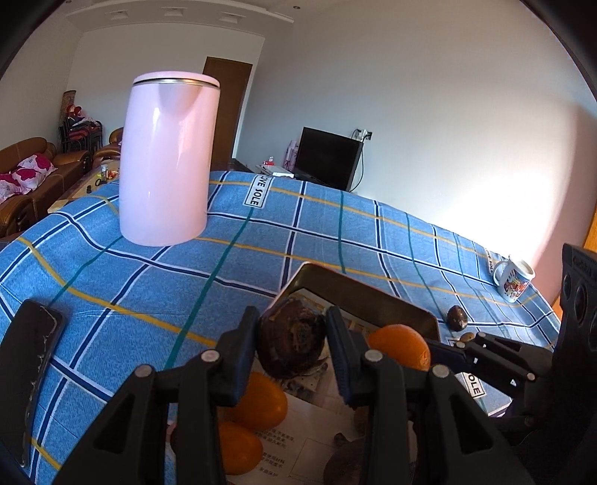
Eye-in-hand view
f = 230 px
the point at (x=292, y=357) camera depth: 98 mm.
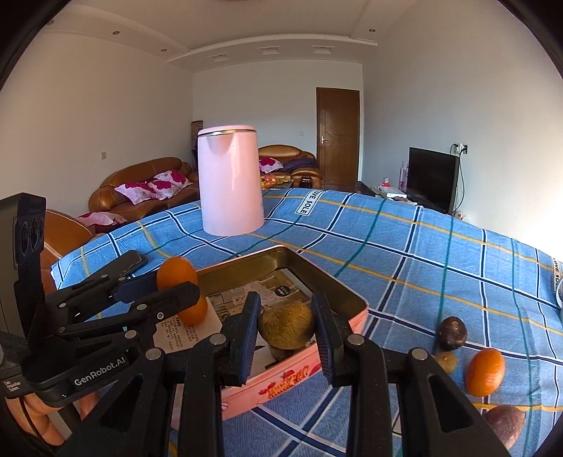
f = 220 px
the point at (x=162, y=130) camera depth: 2984 mm.
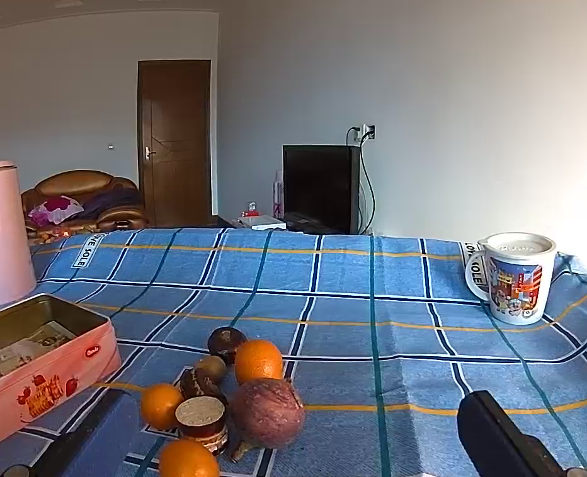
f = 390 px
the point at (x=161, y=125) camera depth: 4314 mm.
